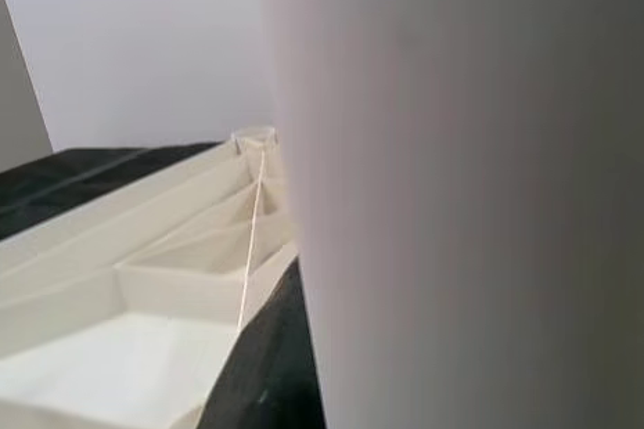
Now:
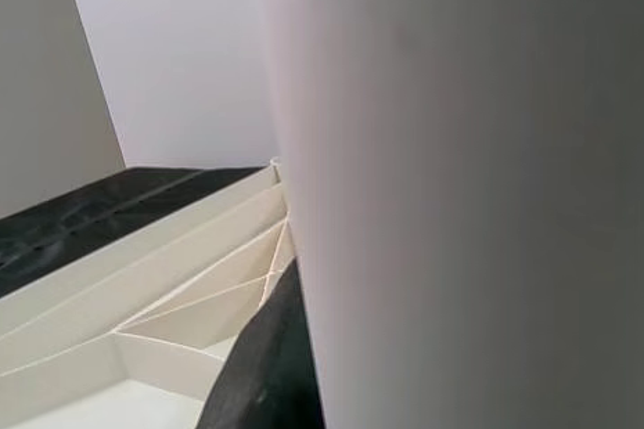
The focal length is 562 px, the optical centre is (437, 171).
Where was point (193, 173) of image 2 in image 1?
[137, 151]
